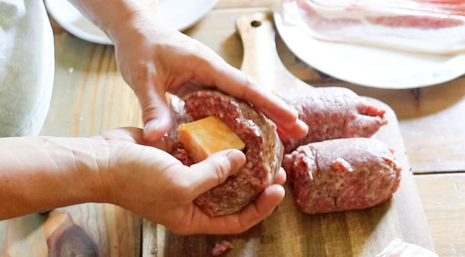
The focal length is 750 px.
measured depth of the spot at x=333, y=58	78 cm.
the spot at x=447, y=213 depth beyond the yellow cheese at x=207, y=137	9 cm.
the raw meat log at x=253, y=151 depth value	58 cm.
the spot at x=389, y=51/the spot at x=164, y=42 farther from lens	The spot at x=389, y=51.
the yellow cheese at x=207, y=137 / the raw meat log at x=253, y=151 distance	4 cm.
